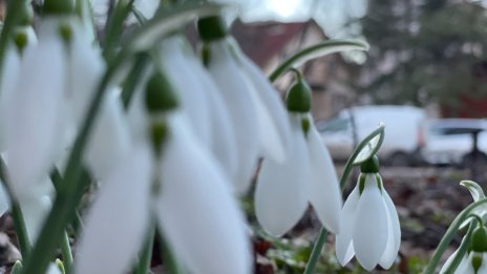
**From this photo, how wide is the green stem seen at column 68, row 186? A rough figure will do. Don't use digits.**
Five millimetres.

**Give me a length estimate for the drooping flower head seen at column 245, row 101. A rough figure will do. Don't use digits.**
Twenty-seven millimetres.

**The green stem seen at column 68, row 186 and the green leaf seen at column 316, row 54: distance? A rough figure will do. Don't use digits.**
Ninety-four millimetres.

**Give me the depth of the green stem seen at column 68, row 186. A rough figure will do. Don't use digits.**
Two hundred fifty-nine millimetres.

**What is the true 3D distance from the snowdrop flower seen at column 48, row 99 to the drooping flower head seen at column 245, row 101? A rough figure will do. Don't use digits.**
Thirty-nine millimetres.

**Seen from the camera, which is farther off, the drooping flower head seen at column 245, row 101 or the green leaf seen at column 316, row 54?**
The green leaf.

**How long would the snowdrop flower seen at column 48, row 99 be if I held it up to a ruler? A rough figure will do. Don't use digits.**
Thirty-one millimetres.

